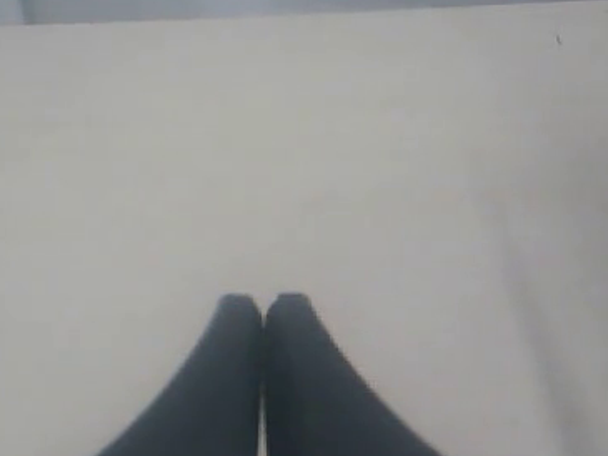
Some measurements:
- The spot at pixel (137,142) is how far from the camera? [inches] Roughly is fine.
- Close to 20 inches.
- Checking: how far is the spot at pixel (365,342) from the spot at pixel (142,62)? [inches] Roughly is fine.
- Straight line: 12 inches.
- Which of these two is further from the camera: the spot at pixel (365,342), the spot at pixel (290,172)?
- I'd go with the spot at pixel (290,172).
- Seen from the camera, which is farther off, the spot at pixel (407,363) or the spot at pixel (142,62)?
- The spot at pixel (142,62) is more distant.
